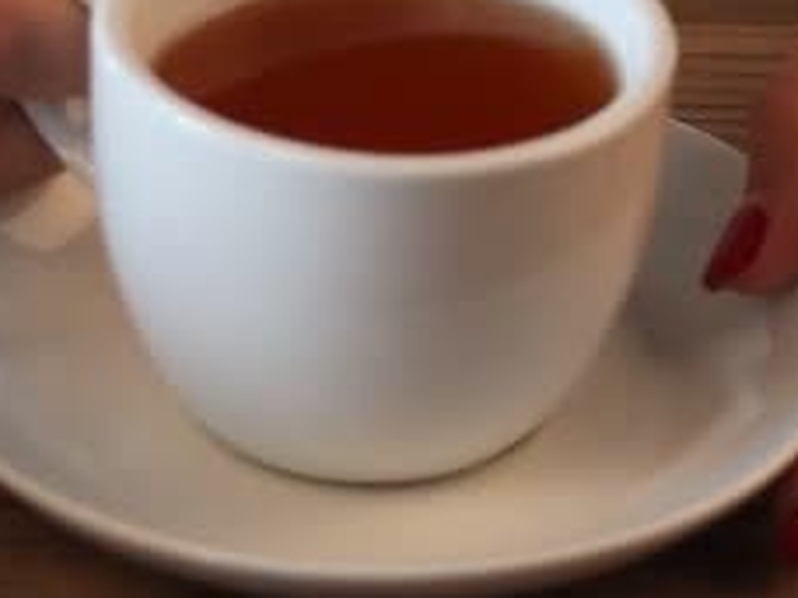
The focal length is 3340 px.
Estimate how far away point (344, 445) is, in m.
0.493
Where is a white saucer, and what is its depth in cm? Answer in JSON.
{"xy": [372, 547], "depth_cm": 49.2}
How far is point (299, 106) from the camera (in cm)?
50.5
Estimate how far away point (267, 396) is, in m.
0.490
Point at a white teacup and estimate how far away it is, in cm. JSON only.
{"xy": [351, 232], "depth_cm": 46.4}
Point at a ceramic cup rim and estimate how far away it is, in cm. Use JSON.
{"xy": [376, 162], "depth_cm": 46.0}
